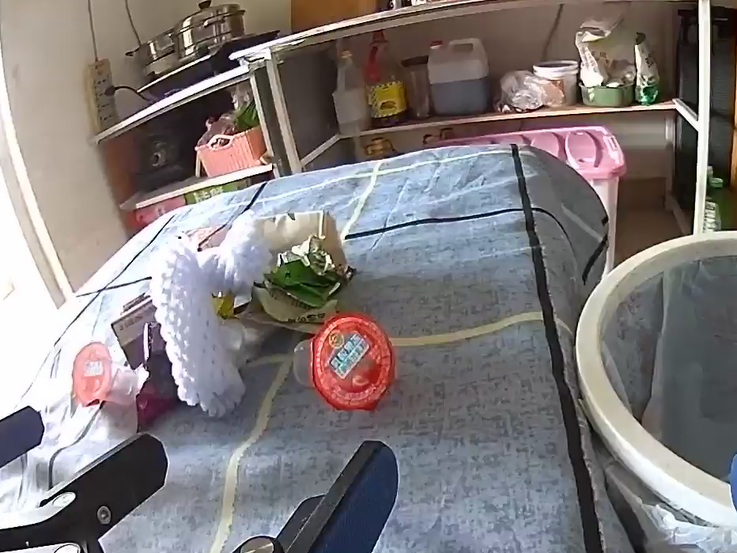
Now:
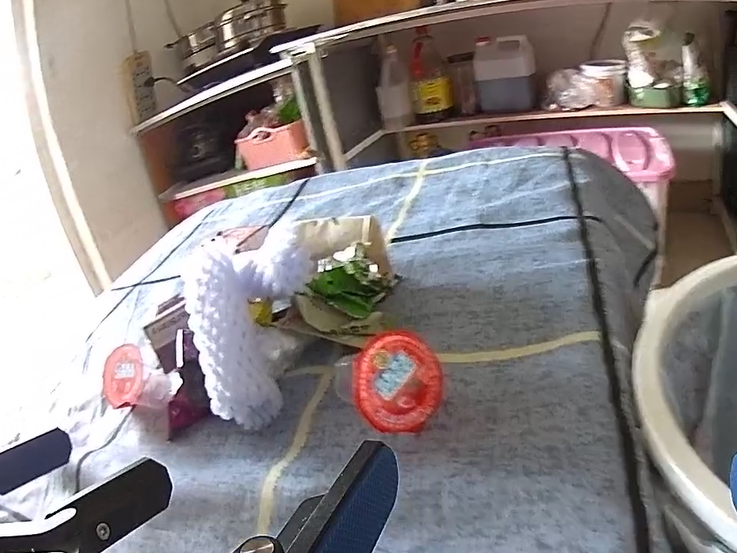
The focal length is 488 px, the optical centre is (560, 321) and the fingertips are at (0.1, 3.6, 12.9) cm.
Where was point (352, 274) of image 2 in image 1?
[308, 266]
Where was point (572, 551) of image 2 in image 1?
[518, 511]
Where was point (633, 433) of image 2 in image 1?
[575, 403]
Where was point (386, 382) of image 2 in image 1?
[341, 362]
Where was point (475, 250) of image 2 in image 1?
[426, 242]
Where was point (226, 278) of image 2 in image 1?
[190, 272]
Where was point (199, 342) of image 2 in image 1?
[165, 332]
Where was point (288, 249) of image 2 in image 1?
[248, 242]
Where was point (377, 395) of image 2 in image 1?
[333, 374]
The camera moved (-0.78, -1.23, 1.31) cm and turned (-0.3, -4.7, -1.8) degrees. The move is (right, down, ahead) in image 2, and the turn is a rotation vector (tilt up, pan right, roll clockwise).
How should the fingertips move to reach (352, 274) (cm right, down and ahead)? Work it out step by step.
In image 1: (308, 266)
Lens distortion: too large to triangulate
Estimated depth ≈ 26.8 cm
Right of the camera ≈ -12.2 cm
Down from the camera ≈ -2.8 cm
From the fingertips = (right, down, depth) − fingertips = (-12.2, -2.8, 26.8) − (0.1, 3.6, 12.9) = (-12.3, -6.4, 13.9) cm
Is that point where the fingertips would close? no
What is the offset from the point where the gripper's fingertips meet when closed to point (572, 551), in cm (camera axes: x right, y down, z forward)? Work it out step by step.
In image 1: (518, 511)
Lens distortion: too large to triangulate
Estimated depth ≈ 16.1 cm
Right of the camera ≈ 0.5 cm
Down from the camera ≈ 8.2 cm
From the fingertips = (right, down, depth) − fingertips = (0.5, 8.2, 16.1) − (0.1, 3.6, 12.9) = (0.4, 4.6, 3.2) cm
Is that point where the fingertips would close? no
